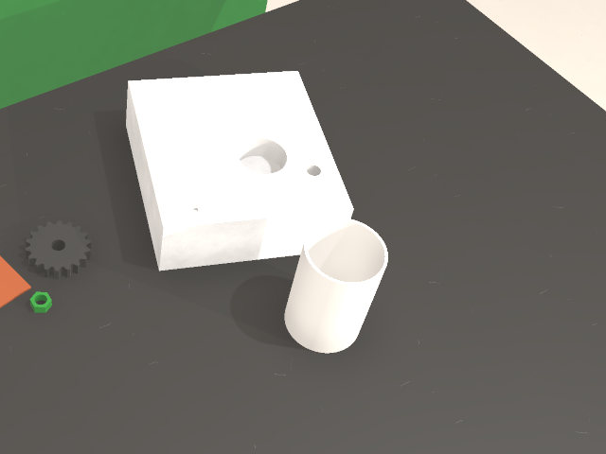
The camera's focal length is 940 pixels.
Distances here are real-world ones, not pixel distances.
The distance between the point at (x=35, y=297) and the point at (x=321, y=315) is 248 millimetres.
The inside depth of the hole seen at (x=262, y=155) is 25 millimetres.
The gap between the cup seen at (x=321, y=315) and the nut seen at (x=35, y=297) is 206 millimetres.
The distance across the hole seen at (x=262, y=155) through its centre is 47 millimetres.
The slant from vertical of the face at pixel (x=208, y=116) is 90°.
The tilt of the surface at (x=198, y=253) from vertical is 0°.
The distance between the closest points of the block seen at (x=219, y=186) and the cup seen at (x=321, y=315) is 41 millimetres.
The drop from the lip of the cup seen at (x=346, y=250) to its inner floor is 99 millimetres.
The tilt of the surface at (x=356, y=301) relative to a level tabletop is 90°.
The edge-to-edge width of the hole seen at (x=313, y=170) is 14 millimetres.
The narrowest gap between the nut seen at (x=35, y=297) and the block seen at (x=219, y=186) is 102 millimetres.
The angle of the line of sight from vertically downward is 41°.
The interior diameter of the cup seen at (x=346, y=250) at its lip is 65 millimetres.
